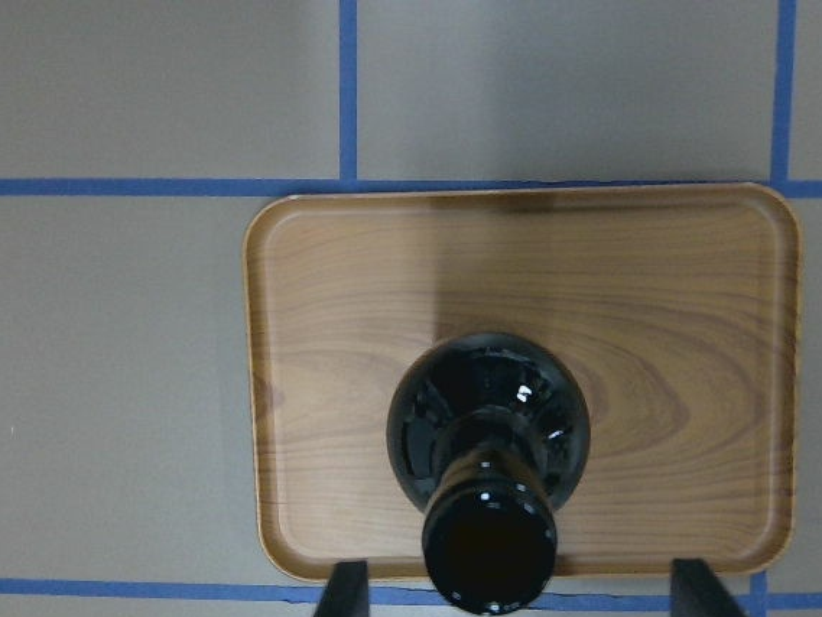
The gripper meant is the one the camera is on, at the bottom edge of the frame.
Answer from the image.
Operator: Operator question: how far should I jog the arm left/right and up/down to center on the wooden tray at <649, 317> (metres)? Just the number. Use signs: + is right and down.
Robot: 0.093, -0.052
Operator: What's the remaining forward stroke to the wooden tray at <649, 317> (metres)? Just the number.
Robot: 0.227
